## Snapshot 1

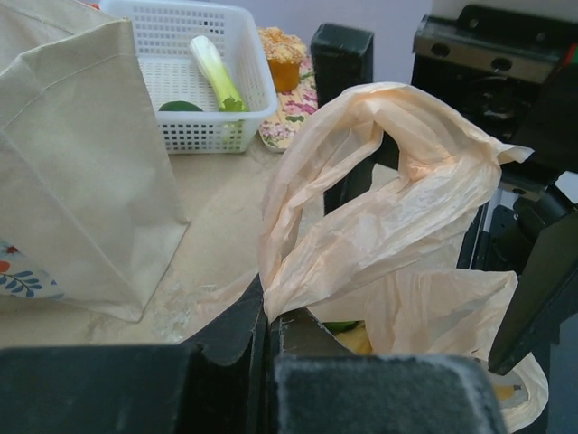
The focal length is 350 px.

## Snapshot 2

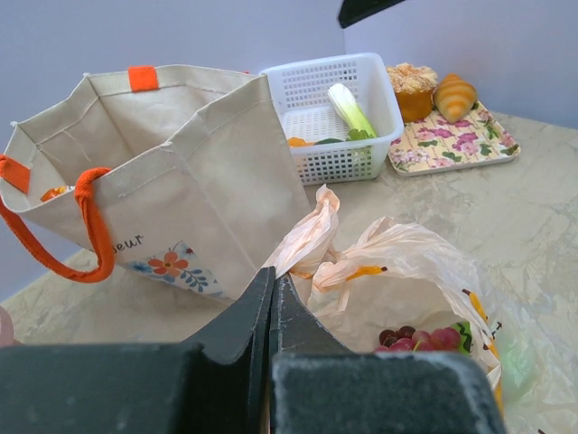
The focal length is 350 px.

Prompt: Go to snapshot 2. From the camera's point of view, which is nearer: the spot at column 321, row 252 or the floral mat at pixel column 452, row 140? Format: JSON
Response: {"estimate": "spot at column 321, row 252"}

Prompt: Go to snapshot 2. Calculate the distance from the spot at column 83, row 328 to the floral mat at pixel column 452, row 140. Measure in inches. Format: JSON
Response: {"estimate_in": 26.8}

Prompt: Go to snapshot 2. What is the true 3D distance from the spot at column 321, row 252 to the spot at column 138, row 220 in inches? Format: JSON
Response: {"estimate_in": 9.8}

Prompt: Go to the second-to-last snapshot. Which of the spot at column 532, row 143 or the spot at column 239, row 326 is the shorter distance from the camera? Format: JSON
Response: {"estimate": "spot at column 239, row 326"}

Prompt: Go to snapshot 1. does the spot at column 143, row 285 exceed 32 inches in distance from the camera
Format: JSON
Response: {"estimate": false}

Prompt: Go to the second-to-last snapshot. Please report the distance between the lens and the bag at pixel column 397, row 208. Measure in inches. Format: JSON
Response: {"estimate_in": 3.6}

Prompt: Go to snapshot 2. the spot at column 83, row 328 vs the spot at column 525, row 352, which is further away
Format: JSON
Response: {"estimate": "spot at column 83, row 328"}

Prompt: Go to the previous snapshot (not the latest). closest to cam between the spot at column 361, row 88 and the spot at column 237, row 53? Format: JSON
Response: {"estimate": "spot at column 361, row 88"}

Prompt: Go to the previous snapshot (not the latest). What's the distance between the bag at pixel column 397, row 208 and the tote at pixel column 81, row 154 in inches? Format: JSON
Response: {"estimate_in": 11.1}

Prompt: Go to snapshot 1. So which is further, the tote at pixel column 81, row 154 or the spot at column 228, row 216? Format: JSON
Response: {"estimate": "spot at column 228, row 216"}

